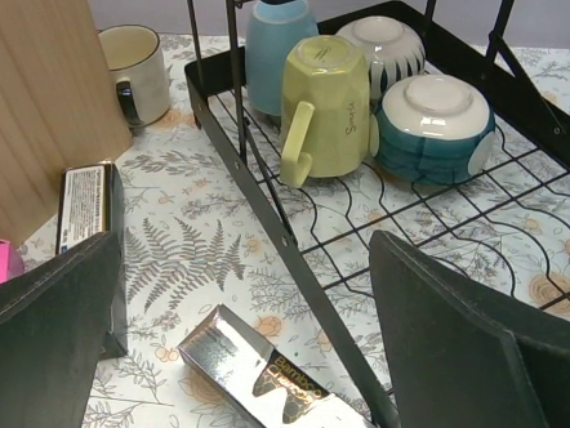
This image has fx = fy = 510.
**Question:** Seen from the camera, does reaching the yellow mug seen at x=330, y=102 from its right put the hand between the white mug seen at x=133, y=70 and the yellow mug seen at x=330, y=102?
**Answer:** no

**Question:** If a zoomed-in crop is centered on the yellow mug seen at x=330, y=102 and I want it on the white mug seen at x=133, y=70 instead, which way do I slide the crop, right or left?
**Answer:** left

